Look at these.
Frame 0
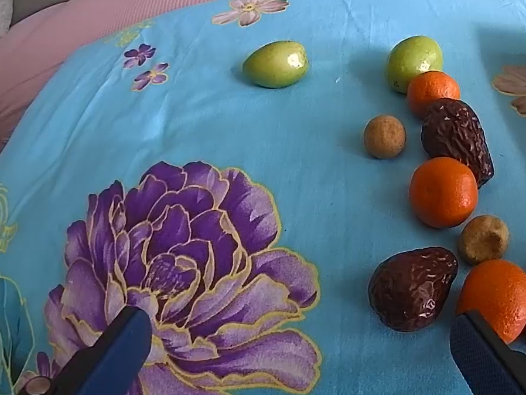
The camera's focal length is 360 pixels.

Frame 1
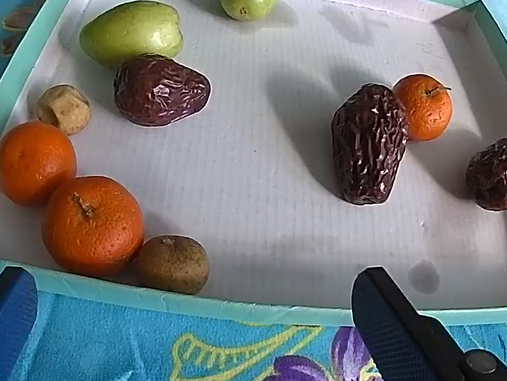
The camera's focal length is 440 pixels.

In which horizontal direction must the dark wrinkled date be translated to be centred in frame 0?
left
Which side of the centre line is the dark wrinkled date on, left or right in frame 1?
left
